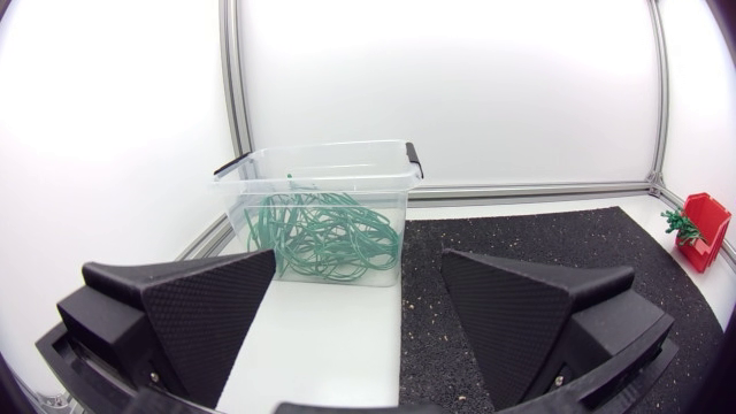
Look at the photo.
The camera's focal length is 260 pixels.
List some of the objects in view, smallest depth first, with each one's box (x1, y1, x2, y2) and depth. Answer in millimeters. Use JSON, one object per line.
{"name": "clear plastic storage bin", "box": [215, 140, 422, 286], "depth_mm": 306}
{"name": "green cable", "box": [244, 193, 400, 282], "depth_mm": 325}

